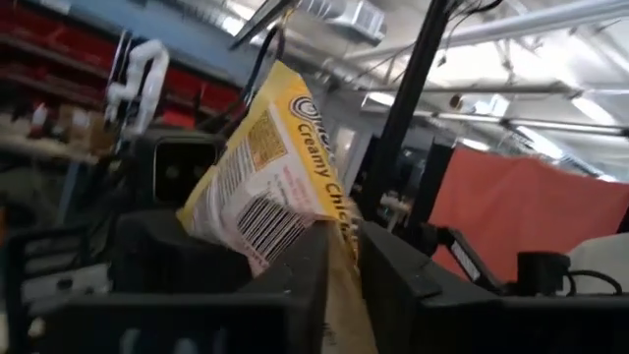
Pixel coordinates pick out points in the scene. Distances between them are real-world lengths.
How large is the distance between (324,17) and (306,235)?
13.494 ft

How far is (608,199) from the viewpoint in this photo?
2.160 meters

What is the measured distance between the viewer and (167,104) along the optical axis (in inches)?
159.59

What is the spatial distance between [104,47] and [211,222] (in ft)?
15.166

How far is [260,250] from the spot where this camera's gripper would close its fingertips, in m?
0.033

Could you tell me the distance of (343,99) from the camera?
5.562m

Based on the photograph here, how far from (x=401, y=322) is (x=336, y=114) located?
18.609 feet

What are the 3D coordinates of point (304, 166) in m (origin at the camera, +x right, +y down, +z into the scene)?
(-0.004, -0.005, 0.113)

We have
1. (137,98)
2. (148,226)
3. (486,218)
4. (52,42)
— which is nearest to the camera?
(148,226)

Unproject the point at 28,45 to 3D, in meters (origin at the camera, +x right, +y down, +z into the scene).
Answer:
(-3.070, -1.434, 3.367)

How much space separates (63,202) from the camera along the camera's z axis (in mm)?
2629

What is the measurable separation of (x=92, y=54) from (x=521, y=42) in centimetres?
485.2

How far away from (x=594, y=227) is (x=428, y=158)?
138.7 centimetres

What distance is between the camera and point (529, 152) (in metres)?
4.658

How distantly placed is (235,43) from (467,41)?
3269mm

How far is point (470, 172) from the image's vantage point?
2.857m

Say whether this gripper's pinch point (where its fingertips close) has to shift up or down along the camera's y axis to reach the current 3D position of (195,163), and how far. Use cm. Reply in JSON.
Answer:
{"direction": "up", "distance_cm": 3.1}

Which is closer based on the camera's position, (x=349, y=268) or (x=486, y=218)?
(x=349, y=268)

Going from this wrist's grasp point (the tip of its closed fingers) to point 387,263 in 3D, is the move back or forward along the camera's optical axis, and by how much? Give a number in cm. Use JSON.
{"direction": "back", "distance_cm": 3.5}

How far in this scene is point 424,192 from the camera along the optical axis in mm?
3061

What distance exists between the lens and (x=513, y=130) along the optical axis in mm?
4732

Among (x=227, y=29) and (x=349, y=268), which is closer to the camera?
(x=349, y=268)

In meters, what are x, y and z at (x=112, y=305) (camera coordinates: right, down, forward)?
(-0.022, 0.014, 0.035)

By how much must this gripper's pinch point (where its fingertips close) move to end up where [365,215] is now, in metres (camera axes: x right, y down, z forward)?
(0.088, 0.053, 0.534)

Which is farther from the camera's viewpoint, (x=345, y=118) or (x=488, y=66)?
(x=345, y=118)

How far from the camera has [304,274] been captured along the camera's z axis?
0.067m

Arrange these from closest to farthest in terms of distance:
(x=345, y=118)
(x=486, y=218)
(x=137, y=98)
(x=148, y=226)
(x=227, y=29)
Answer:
(x=148, y=226) → (x=137, y=98) → (x=486, y=218) → (x=227, y=29) → (x=345, y=118)
